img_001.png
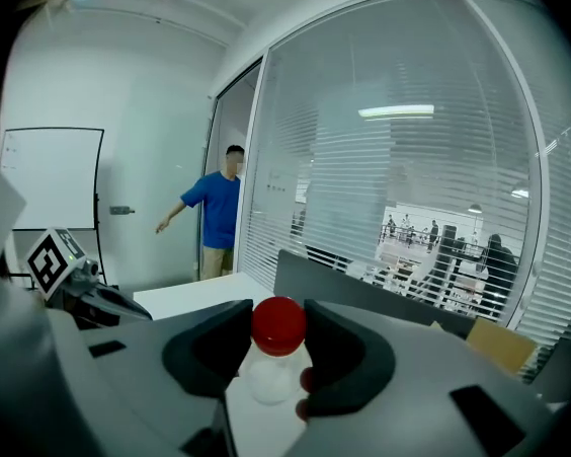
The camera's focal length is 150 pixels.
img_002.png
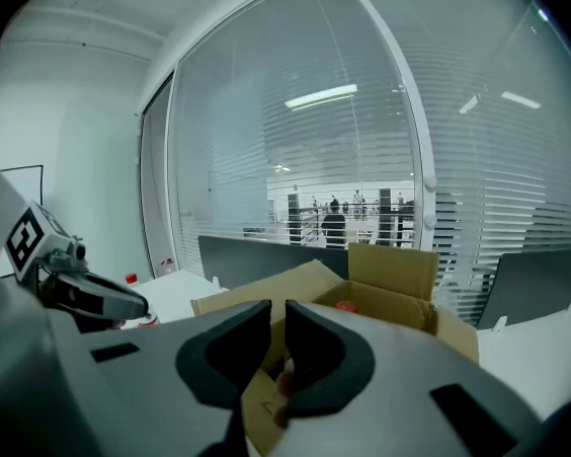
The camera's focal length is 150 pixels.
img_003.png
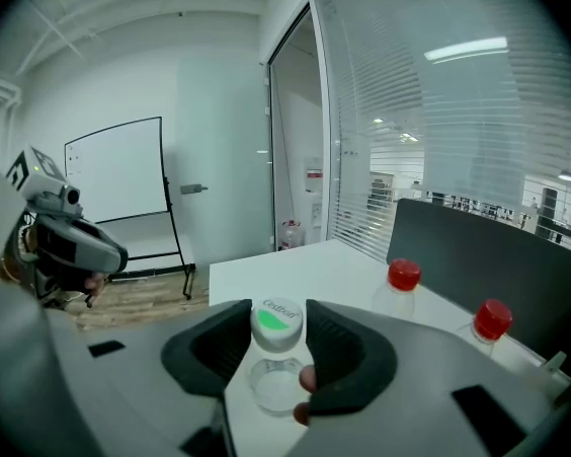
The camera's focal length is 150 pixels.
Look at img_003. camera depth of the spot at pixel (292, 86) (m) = 1.56
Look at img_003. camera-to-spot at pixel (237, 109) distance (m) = 1.20
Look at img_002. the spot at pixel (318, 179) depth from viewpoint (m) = 0.46
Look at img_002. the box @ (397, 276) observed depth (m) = 0.24
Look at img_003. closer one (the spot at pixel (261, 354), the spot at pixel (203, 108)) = spot at pixel (261, 354)
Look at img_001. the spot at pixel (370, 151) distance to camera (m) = 0.46
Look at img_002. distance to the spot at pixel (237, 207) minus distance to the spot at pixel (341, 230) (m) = 0.19
